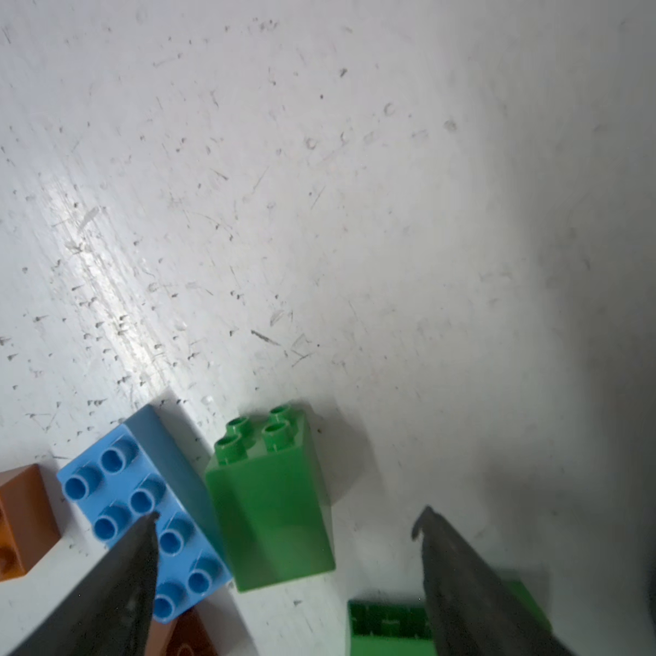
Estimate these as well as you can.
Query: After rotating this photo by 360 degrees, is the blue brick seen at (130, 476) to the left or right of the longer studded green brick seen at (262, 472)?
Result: Left.
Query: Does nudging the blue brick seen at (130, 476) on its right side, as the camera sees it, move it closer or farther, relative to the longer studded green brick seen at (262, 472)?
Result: Farther.
